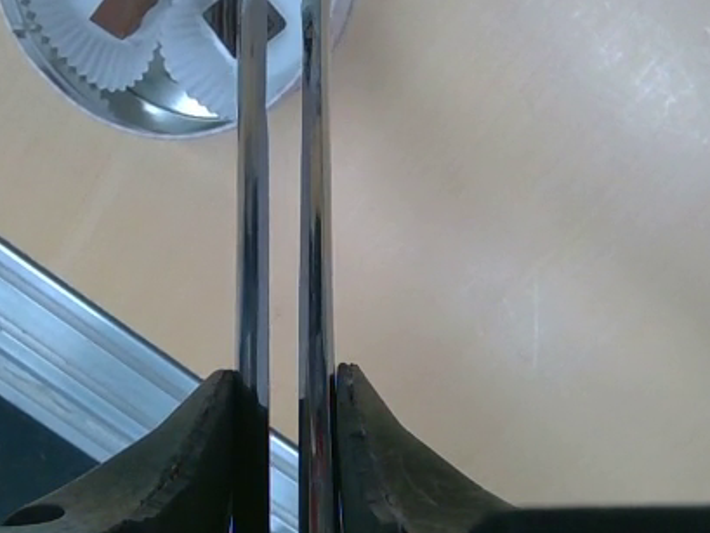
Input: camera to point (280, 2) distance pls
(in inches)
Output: 11.5
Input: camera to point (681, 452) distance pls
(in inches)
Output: 14.5
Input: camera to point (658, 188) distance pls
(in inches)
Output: 12.6
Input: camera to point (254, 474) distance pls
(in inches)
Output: 5.1
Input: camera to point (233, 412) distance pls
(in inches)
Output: 4.9
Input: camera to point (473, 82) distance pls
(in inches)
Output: 12.3
